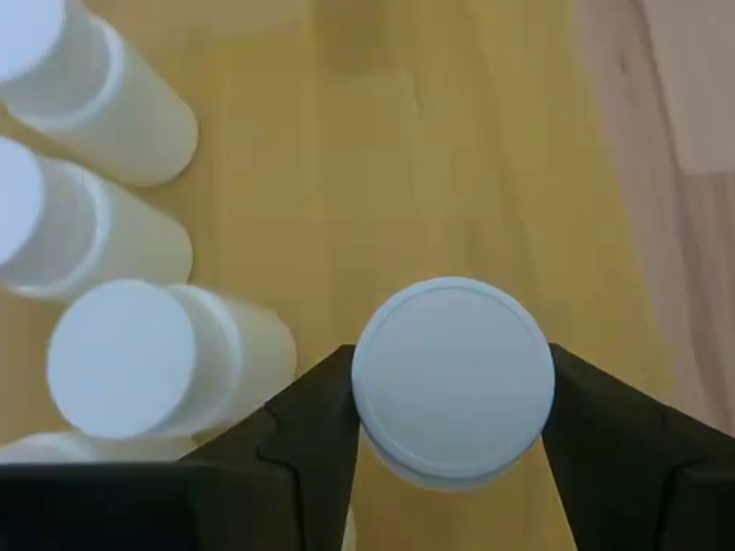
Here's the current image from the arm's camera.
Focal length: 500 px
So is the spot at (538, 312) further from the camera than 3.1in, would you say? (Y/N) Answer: Y.
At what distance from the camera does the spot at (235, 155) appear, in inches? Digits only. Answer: 7.9
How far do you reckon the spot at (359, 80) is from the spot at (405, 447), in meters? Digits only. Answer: 0.158
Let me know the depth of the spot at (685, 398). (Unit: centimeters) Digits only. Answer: 15.8
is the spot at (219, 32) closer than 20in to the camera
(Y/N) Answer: Y.
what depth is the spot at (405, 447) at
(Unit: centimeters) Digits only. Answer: 8.4
